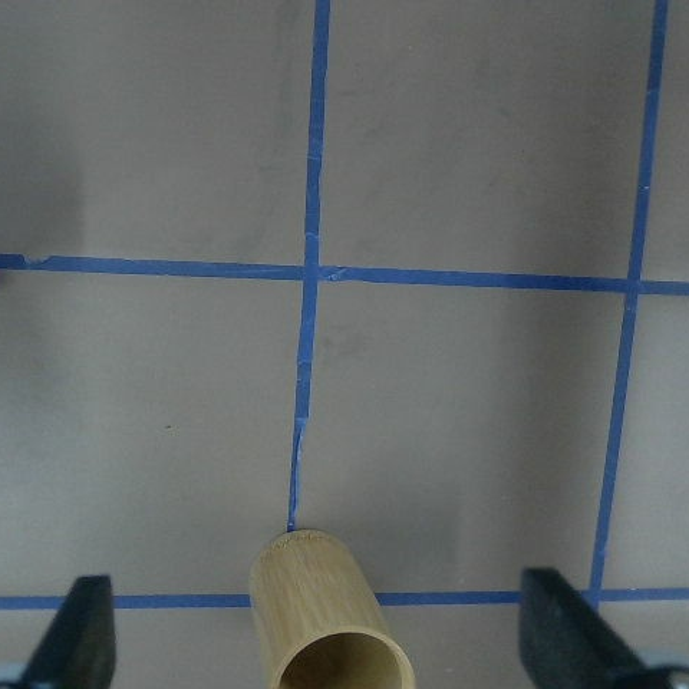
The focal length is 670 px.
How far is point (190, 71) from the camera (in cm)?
42.8
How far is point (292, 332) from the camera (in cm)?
45.8
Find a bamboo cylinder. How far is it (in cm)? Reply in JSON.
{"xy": [319, 620], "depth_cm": 36.4}
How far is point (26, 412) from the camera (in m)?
0.45
